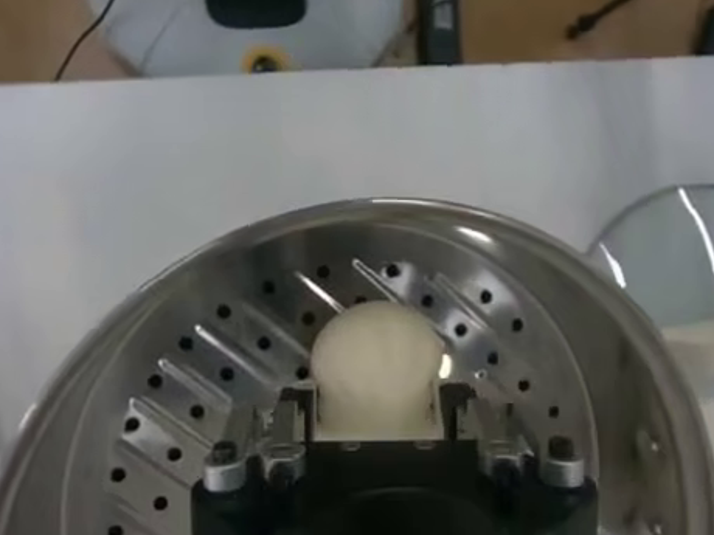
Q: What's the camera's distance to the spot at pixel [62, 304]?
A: ~14.3 inches.
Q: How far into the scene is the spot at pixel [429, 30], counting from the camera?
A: ~43.9 inches.
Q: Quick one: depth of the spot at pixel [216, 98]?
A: ~15.2 inches.
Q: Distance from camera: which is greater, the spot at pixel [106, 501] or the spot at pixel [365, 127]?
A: The spot at pixel [365, 127].
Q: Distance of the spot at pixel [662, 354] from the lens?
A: ~8.3 inches.
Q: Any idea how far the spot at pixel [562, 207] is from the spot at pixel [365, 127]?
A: ~7.3 inches.
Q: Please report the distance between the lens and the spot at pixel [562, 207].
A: ~17.7 inches.
